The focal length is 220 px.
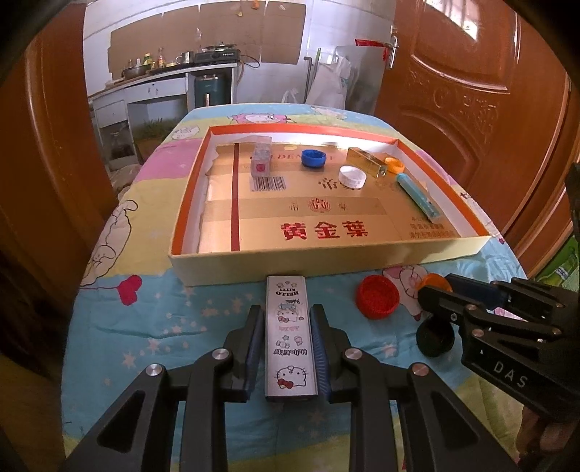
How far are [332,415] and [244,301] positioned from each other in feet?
0.292

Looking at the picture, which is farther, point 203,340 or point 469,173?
point 469,173

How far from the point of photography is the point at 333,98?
3.754 ft

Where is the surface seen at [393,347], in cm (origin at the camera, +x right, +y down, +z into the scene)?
(7.0, 6.1, 12.6)

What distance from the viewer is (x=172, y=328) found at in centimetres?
11.9

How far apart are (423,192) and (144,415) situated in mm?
332

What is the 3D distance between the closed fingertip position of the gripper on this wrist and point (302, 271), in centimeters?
3.0

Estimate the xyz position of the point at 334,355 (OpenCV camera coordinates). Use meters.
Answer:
(0.018, 0.039, 0.079)

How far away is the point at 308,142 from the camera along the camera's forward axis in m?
0.296

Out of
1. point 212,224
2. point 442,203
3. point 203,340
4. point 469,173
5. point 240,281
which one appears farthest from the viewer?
point 469,173

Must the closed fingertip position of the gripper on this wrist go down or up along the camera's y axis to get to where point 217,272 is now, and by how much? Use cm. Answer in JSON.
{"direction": "up", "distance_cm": 2.3}

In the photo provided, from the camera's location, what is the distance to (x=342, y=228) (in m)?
0.189

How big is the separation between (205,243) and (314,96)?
1513mm

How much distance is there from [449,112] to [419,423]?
2.762 ft

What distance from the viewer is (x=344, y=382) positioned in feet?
0.222

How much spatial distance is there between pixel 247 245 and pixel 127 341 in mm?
112

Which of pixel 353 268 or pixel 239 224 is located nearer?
pixel 353 268

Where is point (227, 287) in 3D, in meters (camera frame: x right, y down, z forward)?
(-0.040, 0.022, 0.143)

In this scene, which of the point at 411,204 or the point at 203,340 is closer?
the point at 203,340

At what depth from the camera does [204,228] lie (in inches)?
6.84

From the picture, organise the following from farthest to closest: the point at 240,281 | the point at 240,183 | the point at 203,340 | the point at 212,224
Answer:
the point at 240,183 > the point at 212,224 > the point at 240,281 > the point at 203,340

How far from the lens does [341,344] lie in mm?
86

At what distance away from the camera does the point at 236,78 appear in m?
1.227

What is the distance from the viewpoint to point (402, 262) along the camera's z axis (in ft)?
0.535

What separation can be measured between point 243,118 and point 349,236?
35.9 centimetres

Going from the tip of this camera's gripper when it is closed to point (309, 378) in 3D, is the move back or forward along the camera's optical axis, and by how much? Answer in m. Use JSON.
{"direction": "back", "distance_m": 0.033}

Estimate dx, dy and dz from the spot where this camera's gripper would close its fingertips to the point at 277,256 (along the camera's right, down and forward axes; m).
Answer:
(-0.006, -0.033, -0.002)
